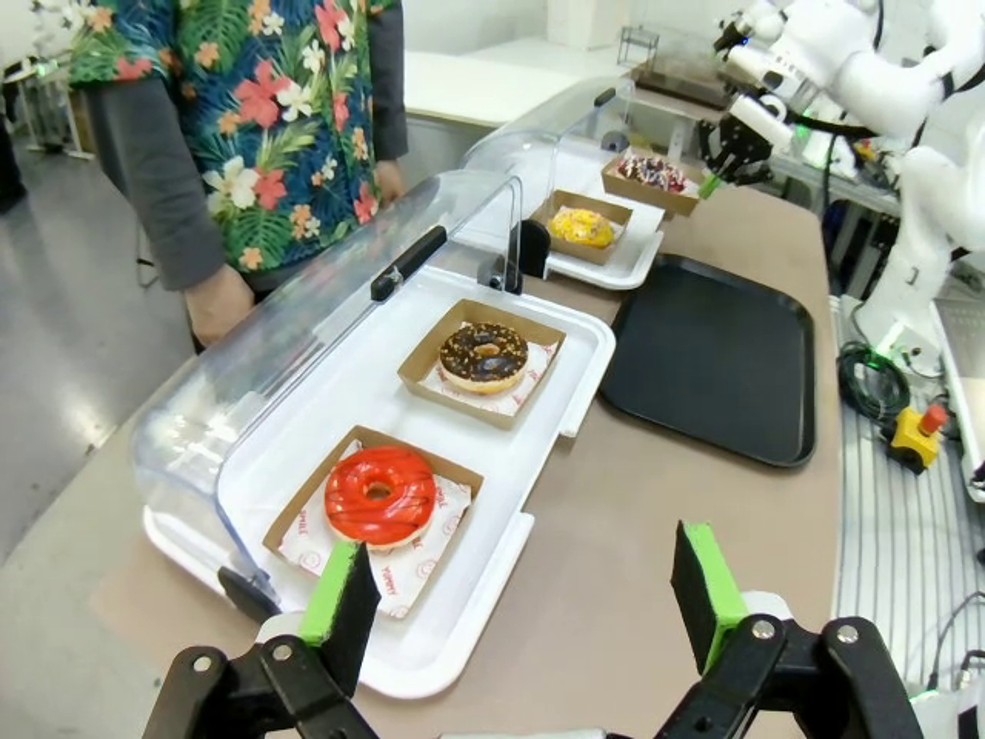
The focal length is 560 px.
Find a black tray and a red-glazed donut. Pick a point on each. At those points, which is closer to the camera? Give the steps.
Black tray: at (713, 362), depth ≈ 64.4 cm
Red-glazed donut: at (380, 491), depth ≈ 45.8 cm
Comparison: 45.8 < 64.4
Answer: red-glazed donut
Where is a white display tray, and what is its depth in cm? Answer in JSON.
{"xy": [419, 653], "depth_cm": 38.1}
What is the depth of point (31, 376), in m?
1.621
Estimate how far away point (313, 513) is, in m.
0.453
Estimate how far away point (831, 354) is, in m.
0.676
